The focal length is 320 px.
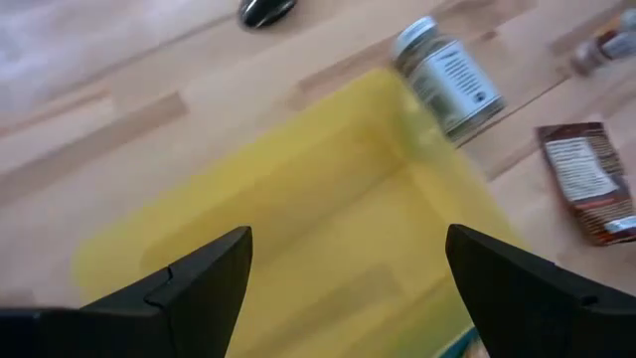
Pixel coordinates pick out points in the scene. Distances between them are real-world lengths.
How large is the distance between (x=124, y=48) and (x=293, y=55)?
0.501 ft

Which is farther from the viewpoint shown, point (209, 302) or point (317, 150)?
point (317, 150)

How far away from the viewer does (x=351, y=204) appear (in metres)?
0.285

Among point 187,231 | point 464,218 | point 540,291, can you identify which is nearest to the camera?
point 540,291

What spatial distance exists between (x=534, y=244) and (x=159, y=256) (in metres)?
0.331

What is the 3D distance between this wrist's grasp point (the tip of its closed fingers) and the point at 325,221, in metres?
0.171

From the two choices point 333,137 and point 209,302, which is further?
point 333,137

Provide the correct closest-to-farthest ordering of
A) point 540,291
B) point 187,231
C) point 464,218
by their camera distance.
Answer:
point 540,291
point 187,231
point 464,218

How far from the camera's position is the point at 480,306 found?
8.8 cm

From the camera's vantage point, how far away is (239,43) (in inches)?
11.91

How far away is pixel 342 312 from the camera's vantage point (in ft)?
0.873

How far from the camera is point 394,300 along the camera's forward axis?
27.2cm

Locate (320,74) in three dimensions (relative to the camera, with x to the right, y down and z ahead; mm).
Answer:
(0, -103, 307)

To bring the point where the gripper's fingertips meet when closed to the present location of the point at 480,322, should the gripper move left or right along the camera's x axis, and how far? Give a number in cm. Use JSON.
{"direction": "right", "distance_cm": 3.4}

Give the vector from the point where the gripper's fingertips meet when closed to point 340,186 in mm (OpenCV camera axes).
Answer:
(7, -15, 178)

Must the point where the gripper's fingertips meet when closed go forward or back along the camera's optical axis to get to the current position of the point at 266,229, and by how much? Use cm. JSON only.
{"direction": "forward", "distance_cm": 16.3}

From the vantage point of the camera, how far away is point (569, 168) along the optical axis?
1.015 ft

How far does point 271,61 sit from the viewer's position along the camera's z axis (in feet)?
0.994

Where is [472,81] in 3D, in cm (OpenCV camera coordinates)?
(13.1, -8.7, 27.6)

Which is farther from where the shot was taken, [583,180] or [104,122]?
[583,180]

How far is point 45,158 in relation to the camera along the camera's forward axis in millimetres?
264

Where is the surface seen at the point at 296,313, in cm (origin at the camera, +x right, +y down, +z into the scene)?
(-2.0, 10.7, 26.2)

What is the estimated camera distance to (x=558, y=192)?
1.018 feet

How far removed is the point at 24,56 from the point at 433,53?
355 mm

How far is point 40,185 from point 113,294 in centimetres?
27.2

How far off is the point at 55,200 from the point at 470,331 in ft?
1.091

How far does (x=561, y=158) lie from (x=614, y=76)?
0.131 m
